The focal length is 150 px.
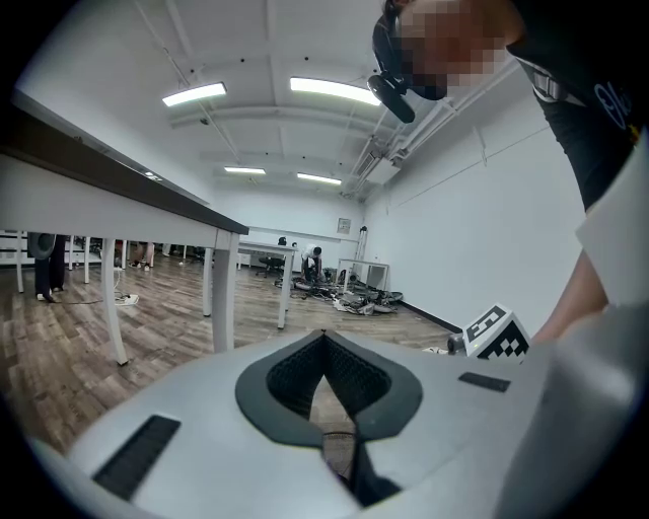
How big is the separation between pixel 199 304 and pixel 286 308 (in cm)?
100.3

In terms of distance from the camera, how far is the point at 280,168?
161.73 inches

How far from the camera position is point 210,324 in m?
1.056

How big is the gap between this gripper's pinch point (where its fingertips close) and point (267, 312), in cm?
168.0

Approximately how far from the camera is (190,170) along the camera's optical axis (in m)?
3.229

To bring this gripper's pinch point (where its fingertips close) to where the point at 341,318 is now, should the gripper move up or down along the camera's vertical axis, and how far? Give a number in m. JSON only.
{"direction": "down", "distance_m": 0.667}

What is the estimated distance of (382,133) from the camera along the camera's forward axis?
8.081ft

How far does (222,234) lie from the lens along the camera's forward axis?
1.099 feet

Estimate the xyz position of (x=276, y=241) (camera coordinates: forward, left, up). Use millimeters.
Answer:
(5049, 1559, 530)

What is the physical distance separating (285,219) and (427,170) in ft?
13.846

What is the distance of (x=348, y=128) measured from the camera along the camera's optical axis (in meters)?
2.425

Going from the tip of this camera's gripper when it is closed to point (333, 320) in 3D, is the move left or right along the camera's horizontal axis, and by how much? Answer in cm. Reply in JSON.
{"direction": "right", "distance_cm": 11.2}

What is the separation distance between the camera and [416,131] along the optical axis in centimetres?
163.7

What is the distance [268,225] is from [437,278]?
486.6cm

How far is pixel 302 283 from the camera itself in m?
3.017

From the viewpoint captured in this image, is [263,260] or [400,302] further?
[263,260]

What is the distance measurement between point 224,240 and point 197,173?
542.4 centimetres

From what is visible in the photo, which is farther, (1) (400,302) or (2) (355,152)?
(2) (355,152)

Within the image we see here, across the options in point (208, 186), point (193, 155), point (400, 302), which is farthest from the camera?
point (208, 186)

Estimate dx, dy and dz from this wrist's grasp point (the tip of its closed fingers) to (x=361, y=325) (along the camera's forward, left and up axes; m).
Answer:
(1.449, -0.419, -0.697)

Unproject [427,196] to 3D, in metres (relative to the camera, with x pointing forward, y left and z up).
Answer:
(2.245, -1.822, 1.064)

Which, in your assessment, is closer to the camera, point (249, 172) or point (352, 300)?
point (352, 300)

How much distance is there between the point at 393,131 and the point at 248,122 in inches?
117.77

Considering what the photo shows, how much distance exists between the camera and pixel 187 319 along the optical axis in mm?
1006

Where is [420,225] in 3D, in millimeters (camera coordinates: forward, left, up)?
(2406, -1731, 564)

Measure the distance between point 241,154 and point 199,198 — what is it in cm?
198.6

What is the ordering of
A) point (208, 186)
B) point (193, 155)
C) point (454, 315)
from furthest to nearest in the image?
point (208, 186) > point (193, 155) > point (454, 315)
